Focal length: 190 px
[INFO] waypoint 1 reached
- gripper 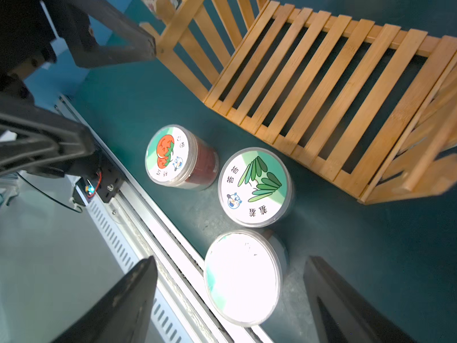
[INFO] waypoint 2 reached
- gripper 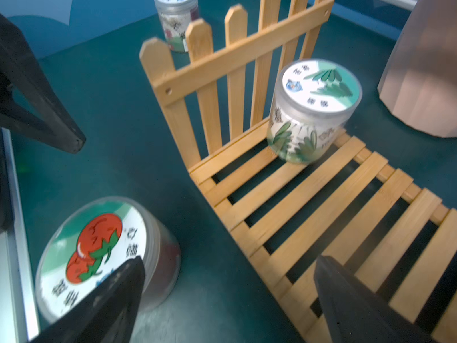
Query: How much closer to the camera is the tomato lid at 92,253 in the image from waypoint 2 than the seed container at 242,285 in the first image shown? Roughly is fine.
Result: 5 centimetres
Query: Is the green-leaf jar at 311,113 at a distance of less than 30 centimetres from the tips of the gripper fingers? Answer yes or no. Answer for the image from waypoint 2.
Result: yes
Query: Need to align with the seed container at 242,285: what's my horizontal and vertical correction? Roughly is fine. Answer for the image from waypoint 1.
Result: right 1 centimetre; down 10 centimetres
